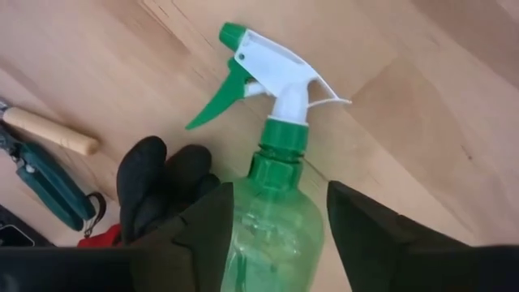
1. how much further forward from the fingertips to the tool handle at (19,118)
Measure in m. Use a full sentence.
The axial distance from the jaws to the tool handle at (19,118) is 0.139m.
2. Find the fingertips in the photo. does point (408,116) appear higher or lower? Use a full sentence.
Point (408,116) is higher in the photo.
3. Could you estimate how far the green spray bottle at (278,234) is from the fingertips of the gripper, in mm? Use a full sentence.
From the end effector fingertips to the green spray bottle at (278,234) it is 56mm.
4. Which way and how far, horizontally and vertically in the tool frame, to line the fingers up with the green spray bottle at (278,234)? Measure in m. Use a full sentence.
To center the green spray bottle at (278,234) on the tool axis, the gripper moves 0.002m right and 0.047m down.
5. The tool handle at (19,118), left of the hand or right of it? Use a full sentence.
To line up with the tool handle at (19,118), the gripper must shift left.
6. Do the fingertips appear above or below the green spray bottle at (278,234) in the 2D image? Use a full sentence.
In the 2D image, the fingertips are above the green spray bottle at (278,234).
